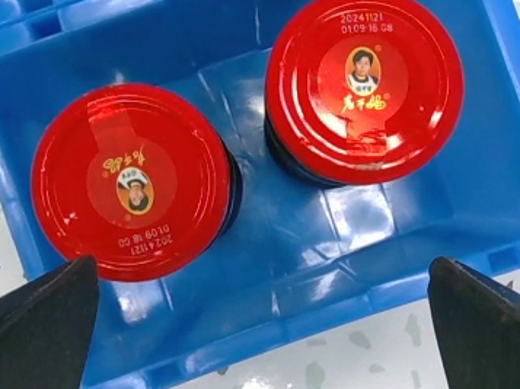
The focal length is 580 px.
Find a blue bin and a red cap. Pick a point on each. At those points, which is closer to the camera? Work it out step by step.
Blue bin: at (312, 260), depth ≈ 32.2 cm
Red cap: at (364, 80), depth ≈ 18.7 cm
Depths: 18.7 < 32.2
Closer: red cap
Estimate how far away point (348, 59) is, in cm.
18.8
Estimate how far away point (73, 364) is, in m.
0.132
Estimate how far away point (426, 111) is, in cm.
18.7
